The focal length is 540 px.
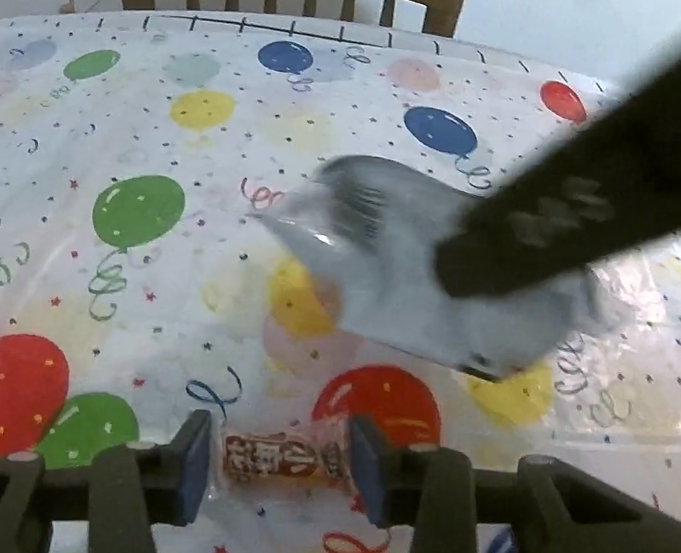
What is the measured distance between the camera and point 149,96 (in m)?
0.302

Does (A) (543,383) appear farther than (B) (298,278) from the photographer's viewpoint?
No

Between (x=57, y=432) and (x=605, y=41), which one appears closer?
(x=57, y=432)

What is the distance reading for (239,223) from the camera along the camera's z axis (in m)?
0.233

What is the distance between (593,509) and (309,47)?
1.185 ft

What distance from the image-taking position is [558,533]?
0.069 meters

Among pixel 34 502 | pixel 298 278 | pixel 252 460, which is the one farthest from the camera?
pixel 298 278

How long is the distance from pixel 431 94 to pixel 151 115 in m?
0.181

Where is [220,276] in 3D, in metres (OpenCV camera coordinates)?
(-0.048, 0.000, 0.210)

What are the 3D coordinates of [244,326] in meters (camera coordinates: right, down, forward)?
(-0.035, 0.018, 0.195)

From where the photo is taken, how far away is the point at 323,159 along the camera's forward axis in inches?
10.77

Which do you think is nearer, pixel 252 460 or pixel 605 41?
pixel 252 460

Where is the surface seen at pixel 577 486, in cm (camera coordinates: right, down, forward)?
(4.4, 3.7, 8.6)

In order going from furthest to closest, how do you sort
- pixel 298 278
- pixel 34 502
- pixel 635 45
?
pixel 635 45 > pixel 298 278 > pixel 34 502

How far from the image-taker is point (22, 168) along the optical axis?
0.804ft

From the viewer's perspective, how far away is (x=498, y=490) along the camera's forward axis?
0.094 metres

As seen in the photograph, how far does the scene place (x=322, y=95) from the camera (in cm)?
32.1

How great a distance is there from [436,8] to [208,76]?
41.5 centimetres

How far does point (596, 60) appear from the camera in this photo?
1.023 meters

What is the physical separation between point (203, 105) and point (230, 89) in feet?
0.086

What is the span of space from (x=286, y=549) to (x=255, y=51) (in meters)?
0.325

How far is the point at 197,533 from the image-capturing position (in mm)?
140

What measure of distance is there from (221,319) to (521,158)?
20.5 cm
